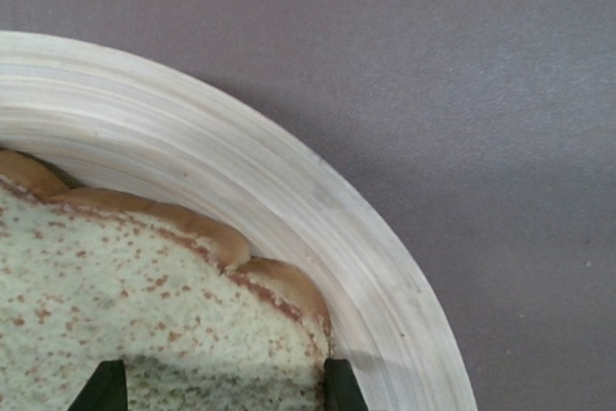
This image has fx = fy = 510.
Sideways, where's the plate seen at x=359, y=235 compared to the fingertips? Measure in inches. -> 1.5 inches to the right
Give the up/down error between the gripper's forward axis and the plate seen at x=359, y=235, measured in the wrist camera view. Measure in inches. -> 2.0 inches up
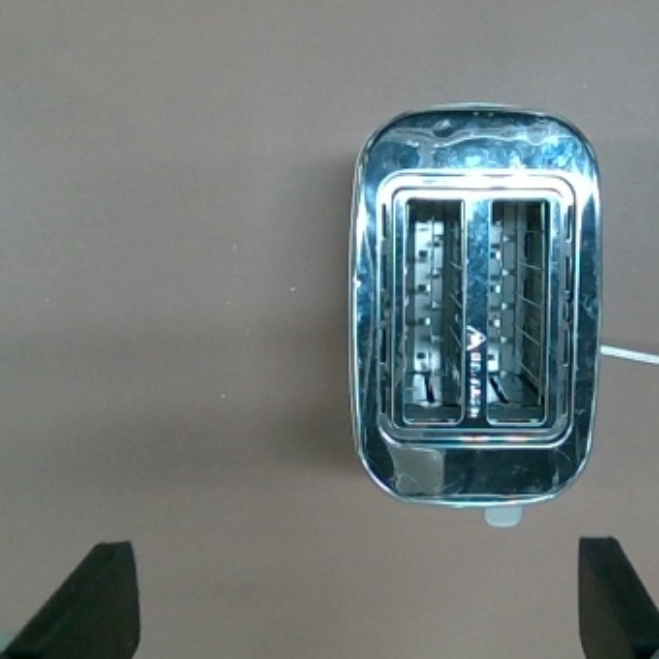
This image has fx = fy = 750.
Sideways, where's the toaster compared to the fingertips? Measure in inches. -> 2.2 inches to the right
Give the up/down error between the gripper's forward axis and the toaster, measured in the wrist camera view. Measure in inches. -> 0.3 inches up
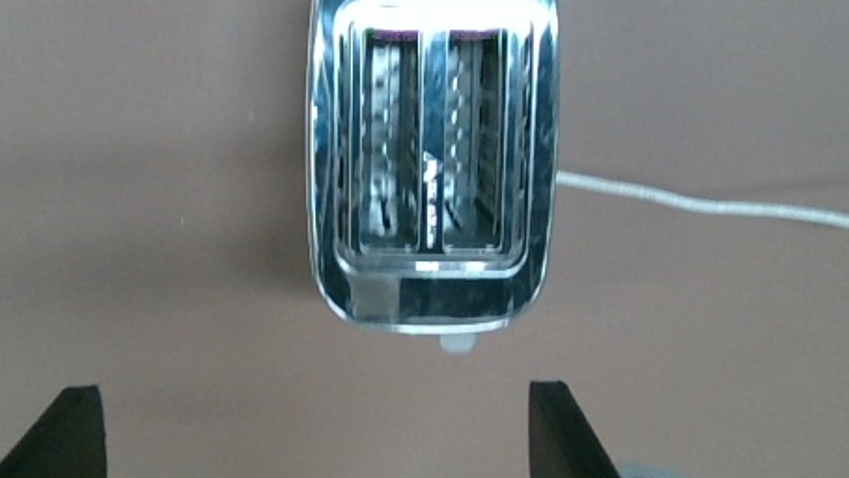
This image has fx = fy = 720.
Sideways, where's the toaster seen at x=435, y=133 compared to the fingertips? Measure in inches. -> 2.3 inches to the right
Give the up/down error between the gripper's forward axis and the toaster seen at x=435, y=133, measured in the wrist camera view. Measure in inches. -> 1.1 inches up
